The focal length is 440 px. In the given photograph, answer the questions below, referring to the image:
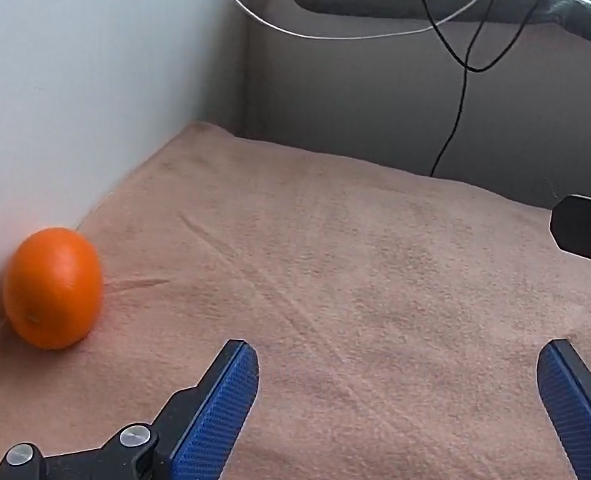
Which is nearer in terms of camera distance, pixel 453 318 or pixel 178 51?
pixel 453 318

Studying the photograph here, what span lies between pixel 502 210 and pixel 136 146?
0.328 meters

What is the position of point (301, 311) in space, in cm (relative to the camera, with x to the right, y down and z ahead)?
(0.3, 4.4, 27.0)

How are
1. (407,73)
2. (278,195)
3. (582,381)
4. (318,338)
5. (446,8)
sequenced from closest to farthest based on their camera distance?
(582,381) < (318,338) < (278,195) < (446,8) < (407,73)

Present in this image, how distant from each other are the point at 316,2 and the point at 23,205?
0.382 metres

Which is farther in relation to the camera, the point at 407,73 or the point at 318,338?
the point at 407,73

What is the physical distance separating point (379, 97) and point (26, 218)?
405mm

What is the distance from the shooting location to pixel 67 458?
7.6 cm

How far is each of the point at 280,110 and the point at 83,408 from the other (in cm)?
44.5

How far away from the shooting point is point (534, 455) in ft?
0.620

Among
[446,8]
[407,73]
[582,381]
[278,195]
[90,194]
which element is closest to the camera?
[582,381]

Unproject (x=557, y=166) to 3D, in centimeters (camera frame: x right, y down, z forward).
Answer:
(32.0, -9.3, 47.0)

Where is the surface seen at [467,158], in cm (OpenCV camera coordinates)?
(20.9, -10.0, 50.5)

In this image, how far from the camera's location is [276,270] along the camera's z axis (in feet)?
0.970

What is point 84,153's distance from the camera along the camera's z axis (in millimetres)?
292

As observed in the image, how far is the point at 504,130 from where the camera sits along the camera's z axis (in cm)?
47.0

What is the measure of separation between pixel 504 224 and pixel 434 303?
126 mm

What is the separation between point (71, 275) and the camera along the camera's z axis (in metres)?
0.223

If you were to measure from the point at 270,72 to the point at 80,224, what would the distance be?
327 millimetres

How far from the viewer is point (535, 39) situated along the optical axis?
400 millimetres

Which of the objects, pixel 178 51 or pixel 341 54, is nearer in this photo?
pixel 178 51

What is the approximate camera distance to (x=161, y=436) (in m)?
0.081

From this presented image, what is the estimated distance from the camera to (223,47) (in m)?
0.466
